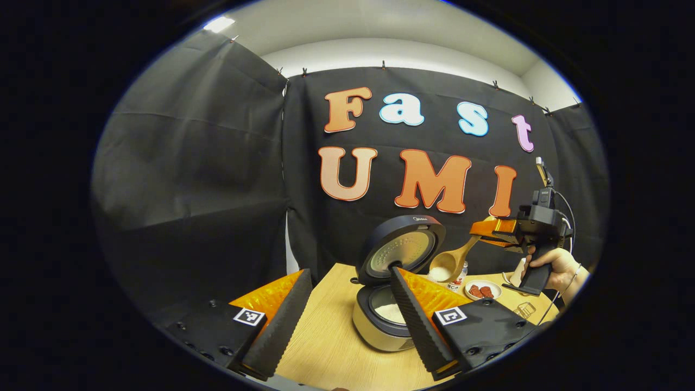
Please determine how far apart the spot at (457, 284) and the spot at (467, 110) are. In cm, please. about 95.8 centimetres
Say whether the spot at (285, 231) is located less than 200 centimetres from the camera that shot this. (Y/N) Y
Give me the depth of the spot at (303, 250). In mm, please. about 1045 millimetres
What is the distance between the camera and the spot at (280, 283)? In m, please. about 0.114 metres
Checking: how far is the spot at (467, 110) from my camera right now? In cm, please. about 65.5 centimetres
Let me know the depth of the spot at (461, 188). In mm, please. about 713 millimetres
